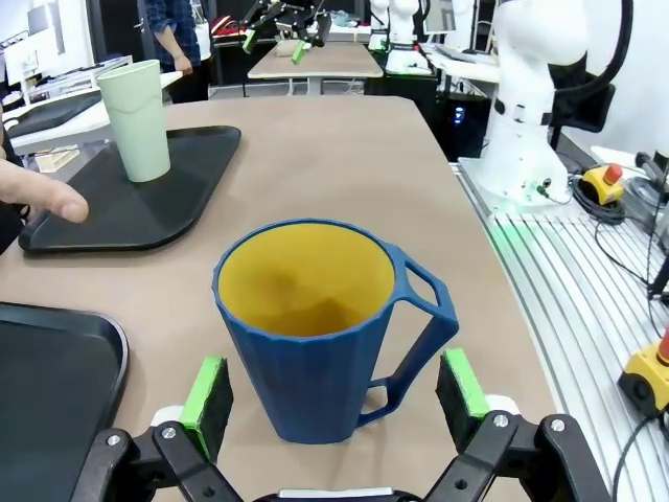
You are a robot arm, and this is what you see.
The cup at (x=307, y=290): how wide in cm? 9.5 cm
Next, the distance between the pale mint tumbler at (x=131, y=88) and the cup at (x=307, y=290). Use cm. 37.9 cm
